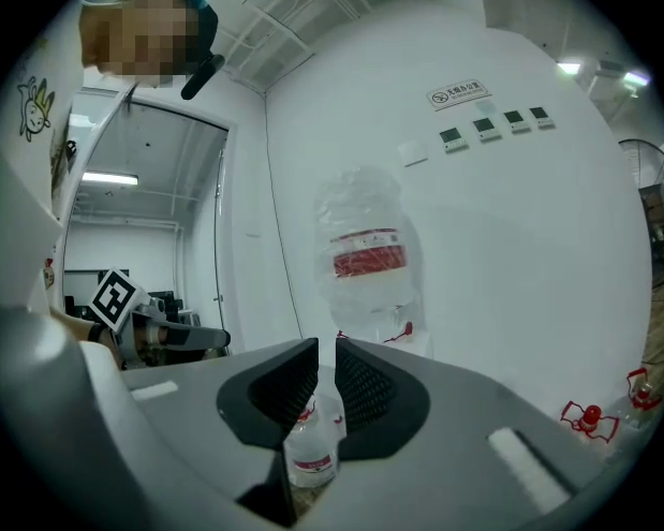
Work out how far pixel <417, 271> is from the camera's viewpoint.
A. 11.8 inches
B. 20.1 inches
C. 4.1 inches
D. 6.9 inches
B. 20.1 inches
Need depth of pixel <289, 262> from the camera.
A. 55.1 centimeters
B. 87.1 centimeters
B. 87.1 centimeters
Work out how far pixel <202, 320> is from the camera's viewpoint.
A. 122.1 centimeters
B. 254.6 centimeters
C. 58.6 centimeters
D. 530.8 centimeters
B. 254.6 centimeters
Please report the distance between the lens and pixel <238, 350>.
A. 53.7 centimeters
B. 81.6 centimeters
B. 81.6 centimeters
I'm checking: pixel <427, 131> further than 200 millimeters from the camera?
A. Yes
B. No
A. Yes
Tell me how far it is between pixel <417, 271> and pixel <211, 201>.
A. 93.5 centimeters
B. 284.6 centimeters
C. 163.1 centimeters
B. 284.6 centimeters
